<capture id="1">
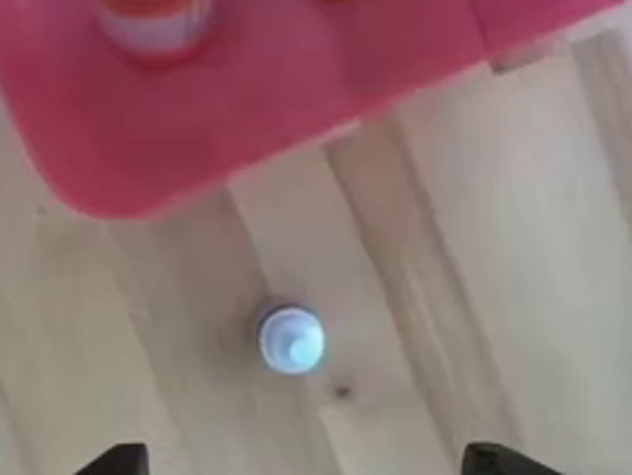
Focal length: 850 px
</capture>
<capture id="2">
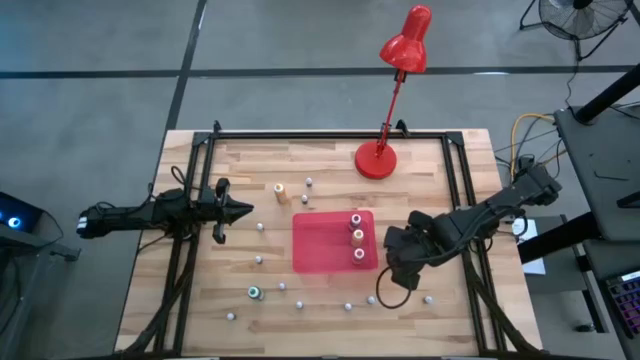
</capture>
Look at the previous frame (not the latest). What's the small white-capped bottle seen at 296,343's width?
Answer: 19 millimeters.
